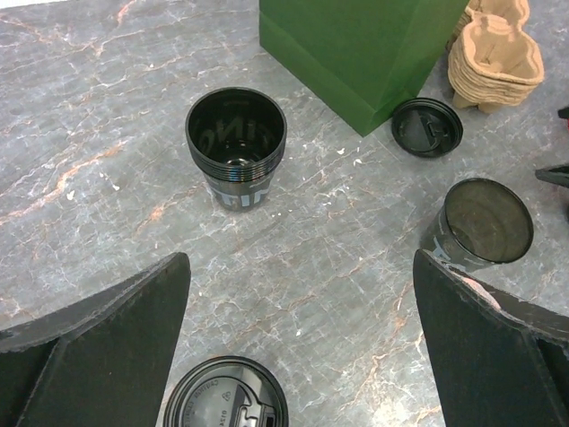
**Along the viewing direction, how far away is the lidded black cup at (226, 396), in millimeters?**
301 millimeters

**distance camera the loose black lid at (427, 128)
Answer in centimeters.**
51.6 centimeters

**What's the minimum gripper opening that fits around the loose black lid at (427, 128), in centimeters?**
9.2 centimeters

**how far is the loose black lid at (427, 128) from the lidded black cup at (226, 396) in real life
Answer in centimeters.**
40.3 centimeters

